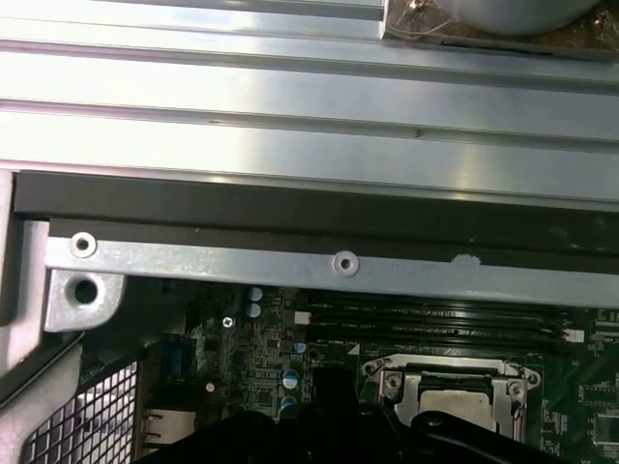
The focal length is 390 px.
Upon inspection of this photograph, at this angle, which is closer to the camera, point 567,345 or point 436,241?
point 436,241

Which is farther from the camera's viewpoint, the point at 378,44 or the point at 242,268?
the point at 378,44

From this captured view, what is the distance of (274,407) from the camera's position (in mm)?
217

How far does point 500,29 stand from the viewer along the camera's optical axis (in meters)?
0.242

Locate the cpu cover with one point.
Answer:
[406, 385]

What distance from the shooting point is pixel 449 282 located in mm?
73

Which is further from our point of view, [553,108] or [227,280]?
[553,108]

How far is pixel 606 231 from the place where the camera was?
7.2cm

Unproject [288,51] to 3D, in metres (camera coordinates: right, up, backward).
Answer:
(-0.012, 0.122, -0.252)

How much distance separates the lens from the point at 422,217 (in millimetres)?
72

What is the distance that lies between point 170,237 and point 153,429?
157 mm

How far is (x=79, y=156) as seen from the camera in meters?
0.243

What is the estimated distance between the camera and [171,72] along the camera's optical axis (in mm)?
249

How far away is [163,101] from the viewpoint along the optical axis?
24.8cm

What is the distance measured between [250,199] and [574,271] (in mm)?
63

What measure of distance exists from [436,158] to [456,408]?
15.2 cm

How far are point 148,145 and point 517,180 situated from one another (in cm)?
24.0

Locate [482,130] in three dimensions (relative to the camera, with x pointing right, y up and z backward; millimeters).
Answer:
(115, 69, -251)
